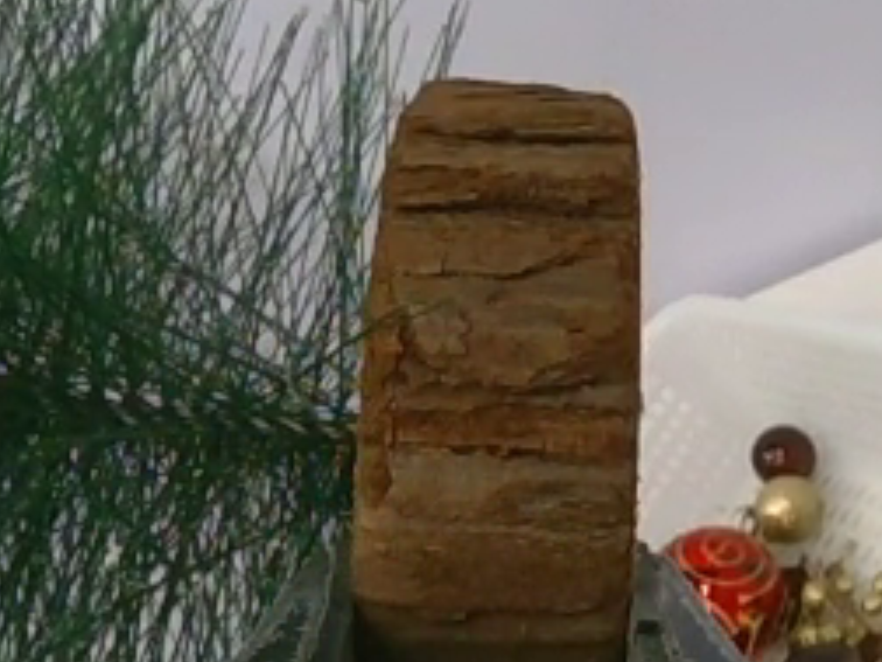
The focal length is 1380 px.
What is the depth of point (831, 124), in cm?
83.5
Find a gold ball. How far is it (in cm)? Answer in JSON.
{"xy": [792, 509], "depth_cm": 75.3}
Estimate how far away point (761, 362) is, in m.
0.785
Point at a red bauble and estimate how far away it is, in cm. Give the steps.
Pixel: (729, 565)
Edge pixels: (698, 529), (781, 633)
Size in pixels = sqrt((781 - 698)^2 + (633 - 529)^2) = 133 px
True size: about 6.8 cm
Distance from the camera = focal length * true size / size in pixels = 1380 * 6.8 / 133 = 70.6 cm
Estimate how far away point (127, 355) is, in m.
0.163
